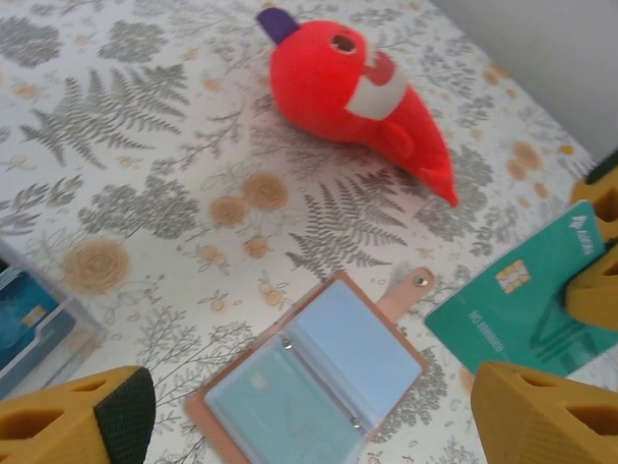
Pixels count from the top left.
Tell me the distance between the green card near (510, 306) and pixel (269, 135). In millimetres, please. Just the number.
307
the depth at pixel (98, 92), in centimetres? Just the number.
34.7
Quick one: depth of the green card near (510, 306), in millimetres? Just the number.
122
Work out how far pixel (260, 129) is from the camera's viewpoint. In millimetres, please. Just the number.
388
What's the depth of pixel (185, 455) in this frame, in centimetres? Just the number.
24.1
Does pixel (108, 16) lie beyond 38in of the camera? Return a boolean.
false
